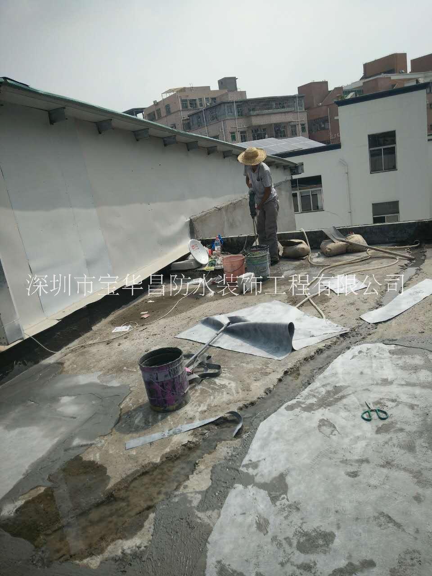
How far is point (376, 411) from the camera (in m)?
2.85
